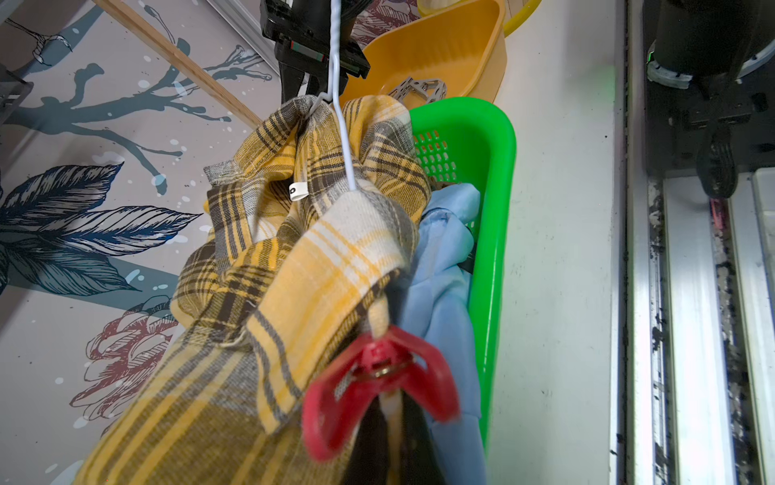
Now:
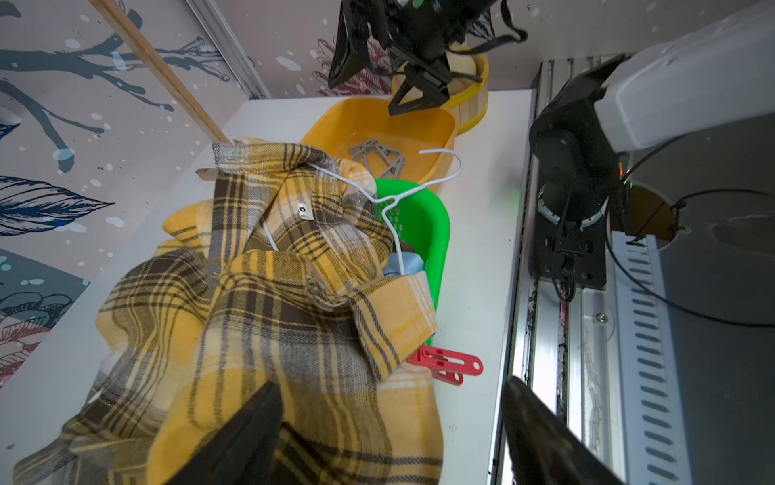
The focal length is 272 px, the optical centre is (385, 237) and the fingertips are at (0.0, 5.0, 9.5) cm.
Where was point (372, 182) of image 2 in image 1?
[402, 113]
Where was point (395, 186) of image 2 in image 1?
[432, 112]
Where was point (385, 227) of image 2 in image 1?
[414, 160]
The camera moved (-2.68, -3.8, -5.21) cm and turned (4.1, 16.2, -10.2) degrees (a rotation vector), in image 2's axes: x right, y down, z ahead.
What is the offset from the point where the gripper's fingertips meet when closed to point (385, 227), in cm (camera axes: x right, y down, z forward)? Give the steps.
Match in image 1: (414, 160)
Lens distortion: small
Without the rotation = (414, 160) rotated by (-4.1, -16.2, 10.2) degrees = (348, 180)
Disparity in y = 180 − 227 = -47 px
Pixels from centre = 180 − 237 = -57 px
Depth = (focal length × move down − pixels from centre × move ahead) ÷ disparity = (272 × (-3.8) − (-57) × (-5.21)) ÷ (-47) = (-1033.6 − 296.97) ÷ (-47) = -1330.57 ÷ (-47) = 28.3 cm
Right of the camera = (x − centre x) × depth ÷ focal length = (385 − 385) × 28.3 ÷ 272 = 0.0 cm
Down from the camera = (y − centre y) × depth ÷ focal length = (227 − 237) × 28.3 ÷ 272 = -1.0 cm
Offset = (right, down, depth) − fingertips = (0.0, -1.0, 28.3) − (0.0, 5.0, 9.5) = (0.0, -6.0, 18.8) cm
Would the fingertips close on that exact spot? no
